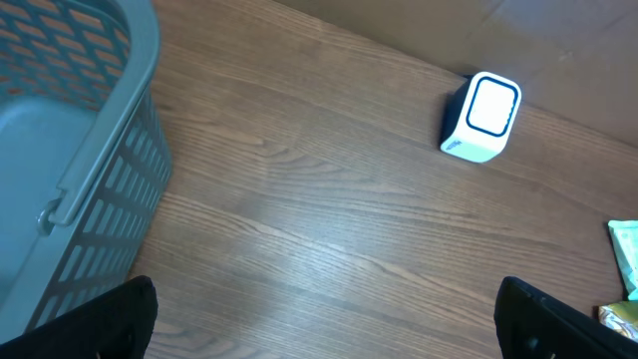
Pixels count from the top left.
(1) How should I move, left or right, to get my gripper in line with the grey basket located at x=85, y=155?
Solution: left
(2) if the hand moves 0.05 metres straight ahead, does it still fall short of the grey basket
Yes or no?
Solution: yes
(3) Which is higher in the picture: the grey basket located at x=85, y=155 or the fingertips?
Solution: the grey basket located at x=85, y=155
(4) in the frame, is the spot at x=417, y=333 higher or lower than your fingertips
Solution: lower
